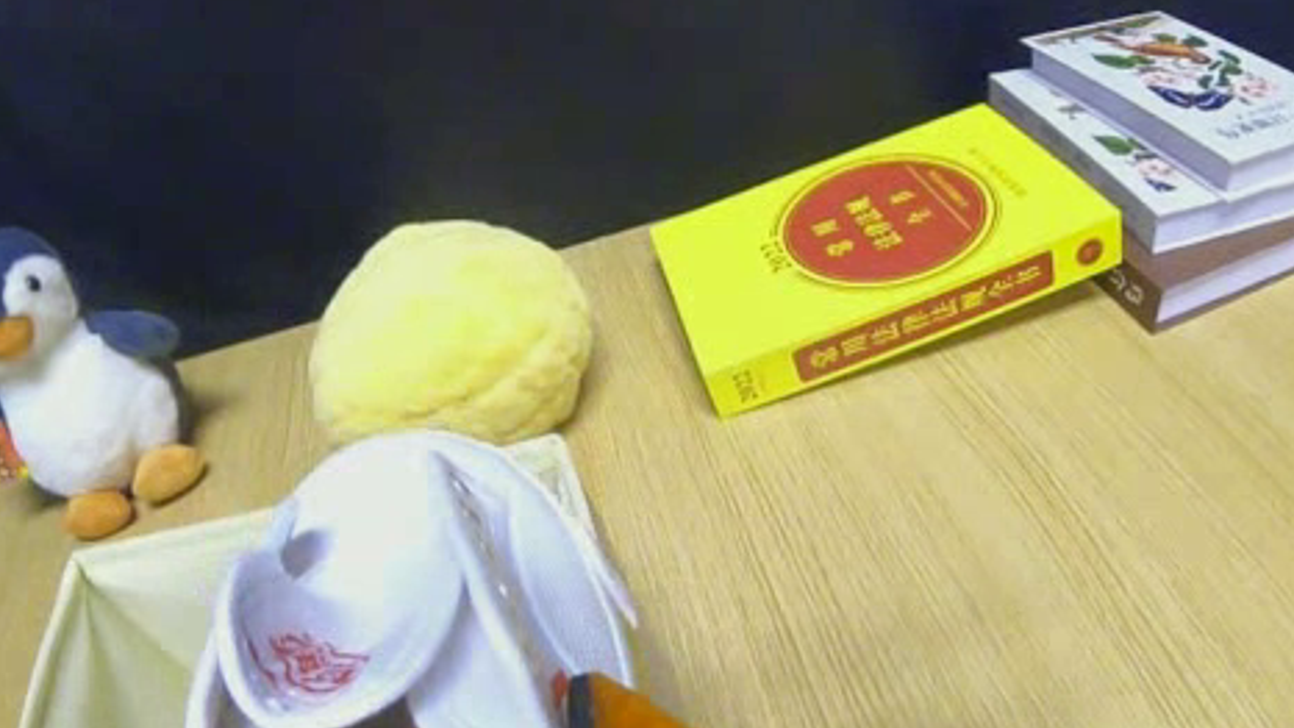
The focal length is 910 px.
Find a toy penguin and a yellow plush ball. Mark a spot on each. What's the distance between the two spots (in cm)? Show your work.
Toy penguin: at (56, 376), depth ≈ 52.2 cm
Yellow plush ball: at (451, 332), depth ≈ 46.4 cm
Difference across the image ≈ 26.6 cm
Depth difference = 52.2 - 46.4 = 5.8 cm
Distance = √(difference across the image² + depth difference²) = √(26.6² + 5.8²) = 27.2 cm
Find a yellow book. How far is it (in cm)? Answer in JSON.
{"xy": [887, 248], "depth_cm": 50.2}
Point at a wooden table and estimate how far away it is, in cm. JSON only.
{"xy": [1242, 609], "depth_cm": 29.2}
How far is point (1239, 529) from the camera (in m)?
0.326
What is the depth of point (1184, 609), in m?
0.306
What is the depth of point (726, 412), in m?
0.499
